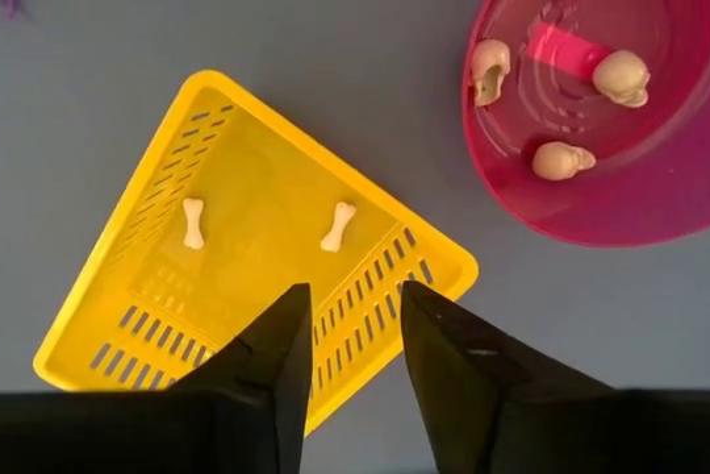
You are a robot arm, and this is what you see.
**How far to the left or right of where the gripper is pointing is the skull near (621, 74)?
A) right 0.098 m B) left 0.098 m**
A) right 0.098 m

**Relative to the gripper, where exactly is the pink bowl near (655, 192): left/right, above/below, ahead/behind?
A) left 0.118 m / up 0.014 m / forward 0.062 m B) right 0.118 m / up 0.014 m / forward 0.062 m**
B) right 0.118 m / up 0.014 m / forward 0.062 m

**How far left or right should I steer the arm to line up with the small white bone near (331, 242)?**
Left 0.004 m

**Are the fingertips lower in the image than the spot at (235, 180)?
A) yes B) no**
A) yes

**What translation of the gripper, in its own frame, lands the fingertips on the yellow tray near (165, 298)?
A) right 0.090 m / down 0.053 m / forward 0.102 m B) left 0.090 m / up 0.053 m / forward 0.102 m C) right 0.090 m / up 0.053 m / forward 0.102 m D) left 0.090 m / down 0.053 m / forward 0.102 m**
D) left 0.090 m / down 0.053 m / forward 0.102 m

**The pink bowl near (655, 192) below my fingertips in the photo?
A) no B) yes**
A) no

